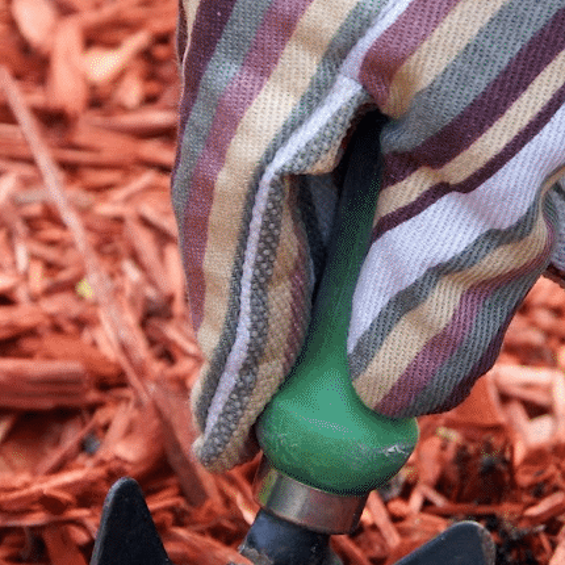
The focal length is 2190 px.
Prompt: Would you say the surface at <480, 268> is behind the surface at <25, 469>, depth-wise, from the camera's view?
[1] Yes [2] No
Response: 2

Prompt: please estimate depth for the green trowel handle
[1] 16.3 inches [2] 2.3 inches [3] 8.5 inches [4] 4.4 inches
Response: 1

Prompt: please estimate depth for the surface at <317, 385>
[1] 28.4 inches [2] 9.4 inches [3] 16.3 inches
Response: 3

